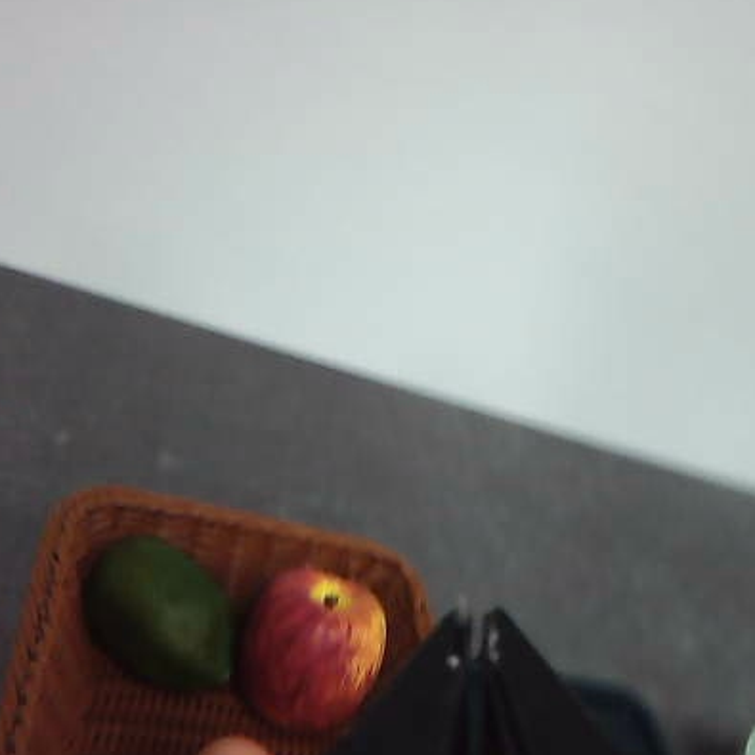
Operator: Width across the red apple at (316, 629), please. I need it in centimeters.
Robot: 6.7
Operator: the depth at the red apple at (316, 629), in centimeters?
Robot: 40.8
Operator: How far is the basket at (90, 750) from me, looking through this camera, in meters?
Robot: 0.384
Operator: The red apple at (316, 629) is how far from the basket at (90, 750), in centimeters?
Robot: 10.8
